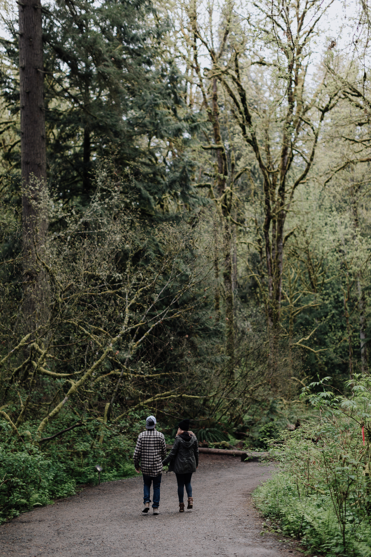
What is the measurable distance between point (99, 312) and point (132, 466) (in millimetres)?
3840

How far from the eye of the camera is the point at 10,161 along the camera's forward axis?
594 inches

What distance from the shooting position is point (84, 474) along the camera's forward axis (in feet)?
33.4

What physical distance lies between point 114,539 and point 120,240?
22.5 ft

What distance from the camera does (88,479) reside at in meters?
10.2

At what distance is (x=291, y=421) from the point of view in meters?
16.0

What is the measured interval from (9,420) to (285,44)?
319 inches

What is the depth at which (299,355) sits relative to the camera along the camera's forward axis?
20.2 metres

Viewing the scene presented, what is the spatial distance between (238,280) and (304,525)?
924 inches

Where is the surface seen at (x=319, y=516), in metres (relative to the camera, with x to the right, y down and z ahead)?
(1.54, 2.73, 5.41)

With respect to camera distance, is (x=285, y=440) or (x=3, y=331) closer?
(x=285, y=440)

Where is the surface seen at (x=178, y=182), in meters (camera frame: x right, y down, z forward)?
(-0.23, -3.10, 15.23)

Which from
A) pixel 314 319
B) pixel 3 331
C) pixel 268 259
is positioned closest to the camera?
pixel 3 331

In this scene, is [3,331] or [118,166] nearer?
[3,331]

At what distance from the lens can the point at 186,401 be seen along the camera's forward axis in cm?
1416

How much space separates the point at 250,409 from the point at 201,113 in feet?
34.6

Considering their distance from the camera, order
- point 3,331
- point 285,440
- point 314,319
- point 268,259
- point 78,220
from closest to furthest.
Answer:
point 285,440
point 3,331
point 78,220
point 268,259
point 314,319

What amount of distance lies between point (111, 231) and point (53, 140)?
6053 millimetres

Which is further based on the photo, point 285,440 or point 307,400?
point 307,400

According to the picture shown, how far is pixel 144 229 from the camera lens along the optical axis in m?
14.9

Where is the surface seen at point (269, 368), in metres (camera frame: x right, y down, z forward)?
(2.89, 3.09, 16.12)

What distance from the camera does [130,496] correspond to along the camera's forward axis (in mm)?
9219

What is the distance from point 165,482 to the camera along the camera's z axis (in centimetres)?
1102
